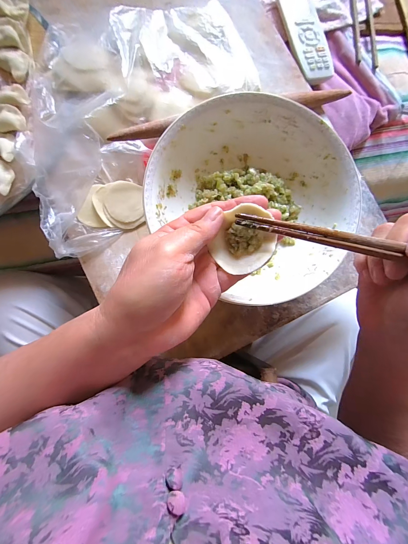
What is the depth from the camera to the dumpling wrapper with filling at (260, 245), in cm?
19.2
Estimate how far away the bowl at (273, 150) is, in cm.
27.4
